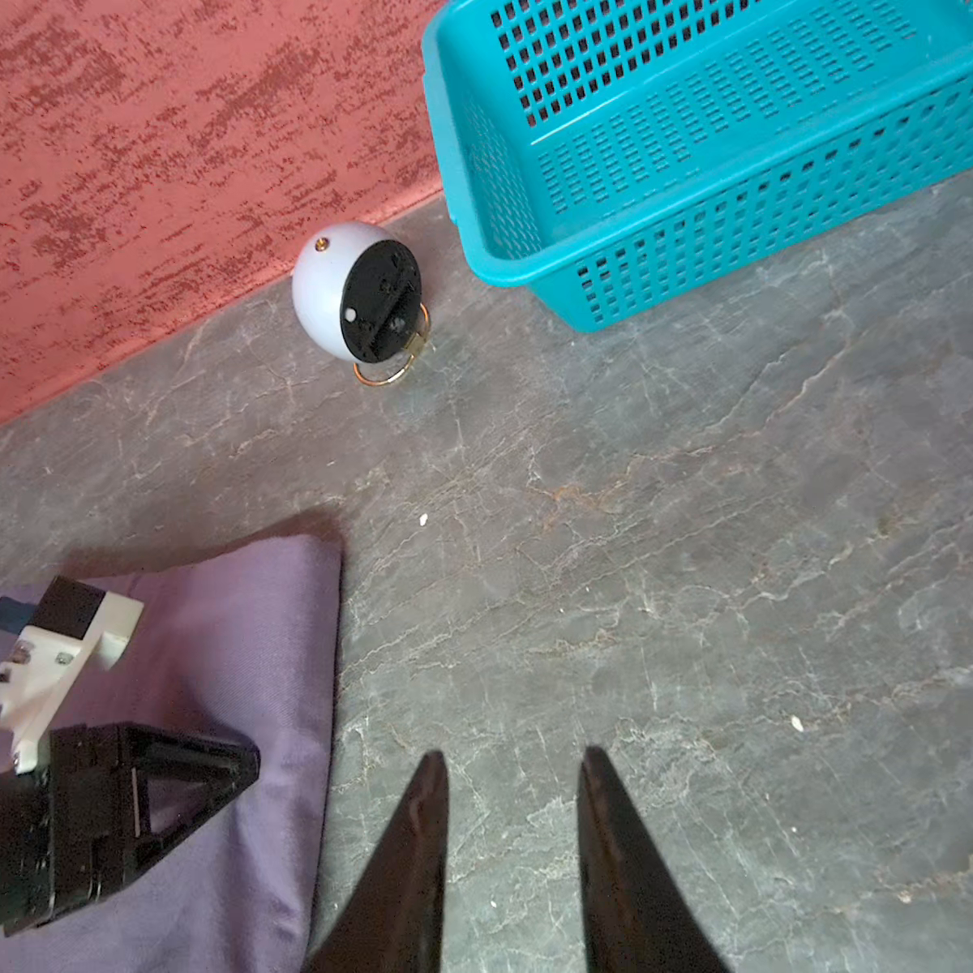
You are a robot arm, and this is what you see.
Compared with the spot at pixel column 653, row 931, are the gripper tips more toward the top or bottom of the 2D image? top
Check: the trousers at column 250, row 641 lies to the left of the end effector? yes
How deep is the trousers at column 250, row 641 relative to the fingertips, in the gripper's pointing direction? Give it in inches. 8.2 inches
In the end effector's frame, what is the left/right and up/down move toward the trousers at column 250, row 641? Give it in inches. left by 6.6 inches, down by 6.3 inches
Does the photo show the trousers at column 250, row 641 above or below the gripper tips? above
